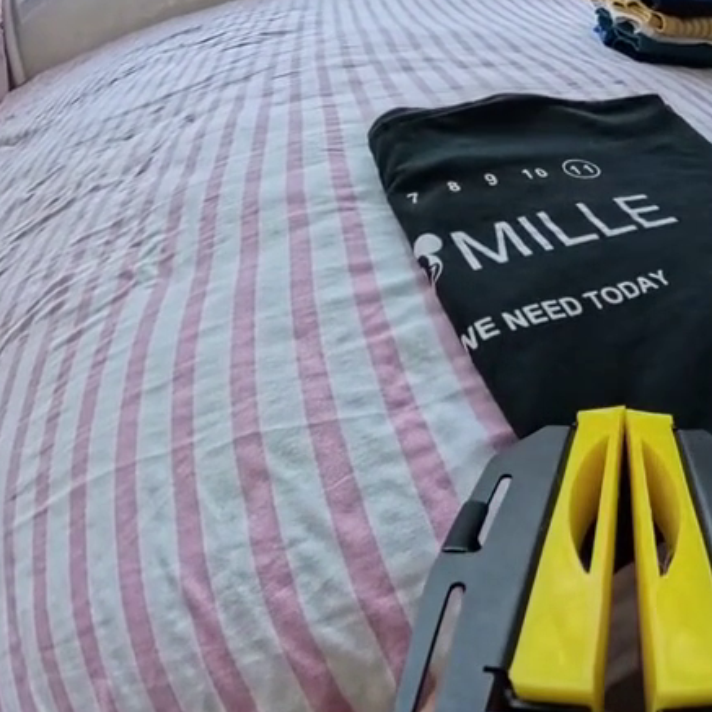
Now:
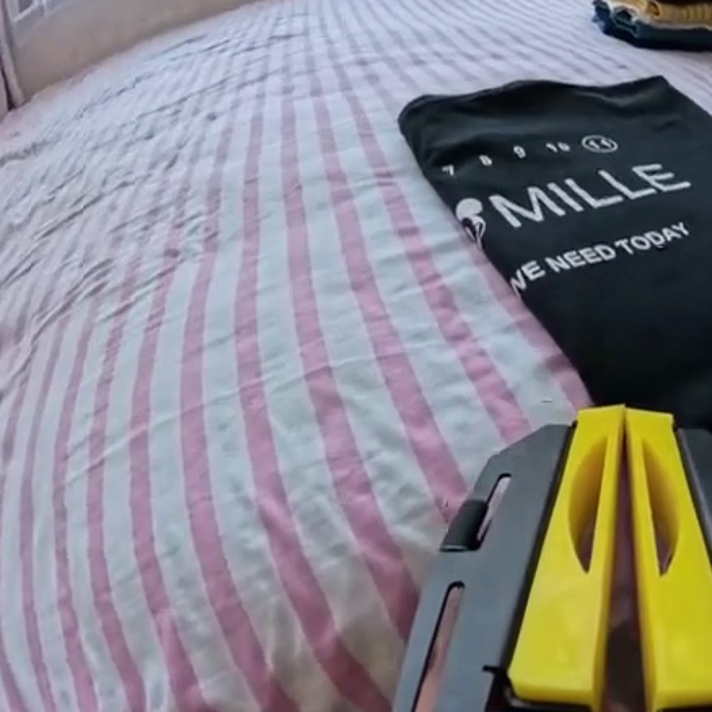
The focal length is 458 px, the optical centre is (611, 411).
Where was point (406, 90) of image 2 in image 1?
[387, 99]
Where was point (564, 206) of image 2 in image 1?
[533, 244]
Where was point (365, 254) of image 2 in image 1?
[313, 295]
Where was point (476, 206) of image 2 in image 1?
[435, 243]
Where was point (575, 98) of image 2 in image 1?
[561, 116]
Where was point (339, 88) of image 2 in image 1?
[319, 94]
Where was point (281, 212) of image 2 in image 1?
[236, 237]
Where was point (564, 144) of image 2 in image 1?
[542, 169]
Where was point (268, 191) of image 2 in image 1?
[227, 211]
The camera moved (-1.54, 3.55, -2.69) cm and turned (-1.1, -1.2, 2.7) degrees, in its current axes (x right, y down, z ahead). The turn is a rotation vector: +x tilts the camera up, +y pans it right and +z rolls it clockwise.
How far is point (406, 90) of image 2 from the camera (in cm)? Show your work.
Same point in image 1: (387, 99)
Lens distortion: too large to triangulate
Depth by eye ≈ 42.3 cm
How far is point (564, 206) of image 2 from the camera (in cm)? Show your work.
Same point in image 1: (533, 244)
Lens distortion: too large to triangulate
Depth by eye ≈ 29.2 cm
